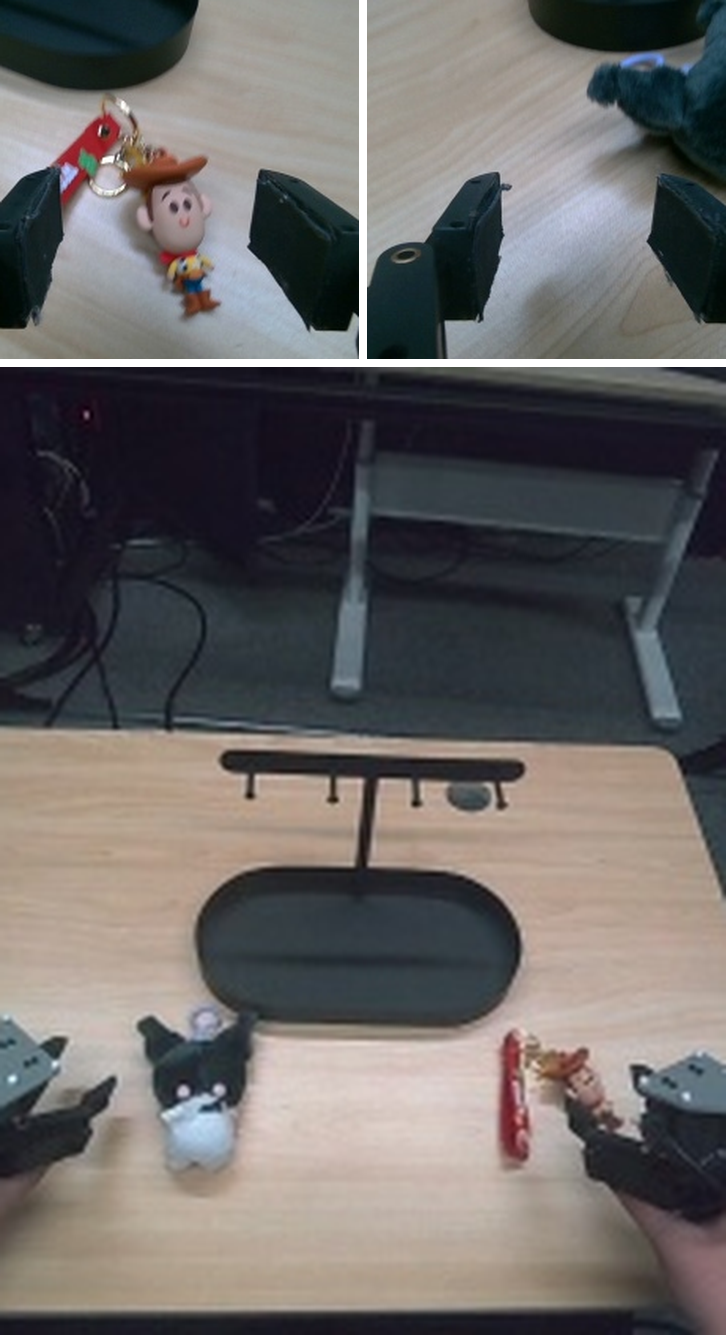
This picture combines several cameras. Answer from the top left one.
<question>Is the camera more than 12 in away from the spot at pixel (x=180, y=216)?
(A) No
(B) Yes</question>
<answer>(A)</answer>
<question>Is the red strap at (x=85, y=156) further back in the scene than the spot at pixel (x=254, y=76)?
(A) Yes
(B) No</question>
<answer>(B)</answer>
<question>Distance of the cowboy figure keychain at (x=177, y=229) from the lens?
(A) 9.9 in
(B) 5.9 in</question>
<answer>(B)</answer>
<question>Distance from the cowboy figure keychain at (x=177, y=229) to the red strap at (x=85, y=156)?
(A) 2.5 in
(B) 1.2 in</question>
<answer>(A)</answer>
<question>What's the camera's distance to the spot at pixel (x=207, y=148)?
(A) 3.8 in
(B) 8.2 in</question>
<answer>(B)</answer>
